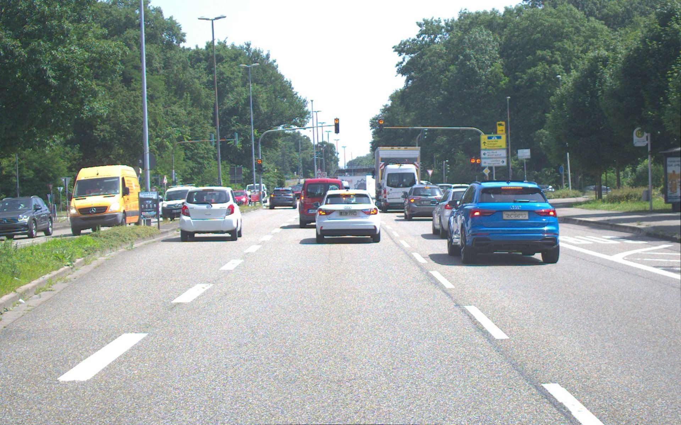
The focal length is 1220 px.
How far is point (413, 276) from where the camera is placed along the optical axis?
19.7 m

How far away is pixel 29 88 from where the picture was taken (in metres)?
61.0

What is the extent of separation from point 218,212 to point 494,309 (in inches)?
765

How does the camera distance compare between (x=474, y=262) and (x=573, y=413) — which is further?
(x=474, y=262)

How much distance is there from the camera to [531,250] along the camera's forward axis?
75.9 feet

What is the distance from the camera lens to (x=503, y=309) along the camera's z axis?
48.1ft

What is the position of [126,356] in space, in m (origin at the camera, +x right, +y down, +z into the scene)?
(-1.88, 1.31, 10.82)

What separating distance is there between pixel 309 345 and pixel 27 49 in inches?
1960

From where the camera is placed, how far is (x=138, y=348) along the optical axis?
1135cm

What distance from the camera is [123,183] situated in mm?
47921

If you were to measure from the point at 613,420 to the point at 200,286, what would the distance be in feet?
36.3

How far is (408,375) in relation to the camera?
9649 millimetres

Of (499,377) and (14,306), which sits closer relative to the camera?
(499,377)

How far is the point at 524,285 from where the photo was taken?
17.9 metres

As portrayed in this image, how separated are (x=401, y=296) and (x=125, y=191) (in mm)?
31212

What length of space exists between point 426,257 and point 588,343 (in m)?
13.2

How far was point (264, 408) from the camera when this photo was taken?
822 centimetres

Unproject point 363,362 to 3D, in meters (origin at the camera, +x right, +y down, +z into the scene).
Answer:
(0.21, 1.31, 10.38)

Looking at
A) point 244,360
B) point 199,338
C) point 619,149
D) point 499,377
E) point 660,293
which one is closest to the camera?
point 499,377

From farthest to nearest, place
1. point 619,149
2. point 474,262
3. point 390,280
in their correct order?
point 619,149 > point 474,262 > point 390,280

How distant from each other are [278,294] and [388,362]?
6.54 meters

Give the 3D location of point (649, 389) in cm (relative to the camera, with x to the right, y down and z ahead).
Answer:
(230, 133, 898)

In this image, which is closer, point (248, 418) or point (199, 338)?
point (248, 418)
